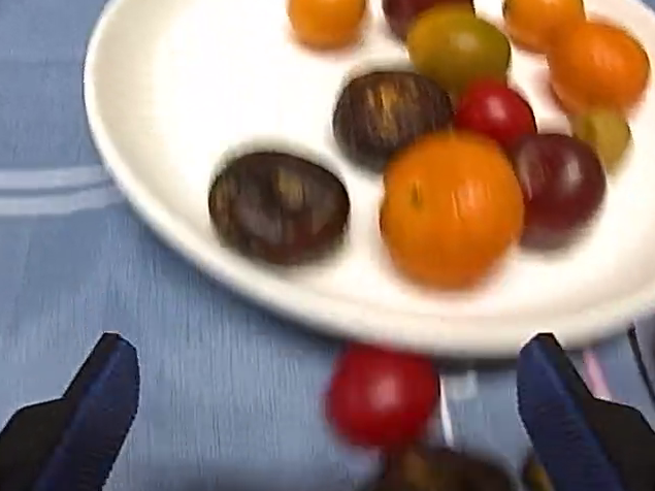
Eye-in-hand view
From the camera's view, does putting your hand on the right side of the red tomato near x=384, y=396 and pushing move the red tomato near x=384, y=396 toward the dark brown fruit near x=274, y=205? yes
Which of the two gets the smaller horizontal pixel coordinate, the orange near x=452, y=200 or the dark brown fruit near x=274, y=205? the dark brown fruit
Right or left: which direction should I push the white plate near x=194, y=70 to widen its gap from the photo's centre line? left
With the camera turning leftward, would whatever is at the centre of the current view leave the shot earlier or later than the white plate near x=194, y=70? earlier
Say the orange near x=452, y=200 is blown rightward. Does it drift toward the middle or the edge of the image? the edge
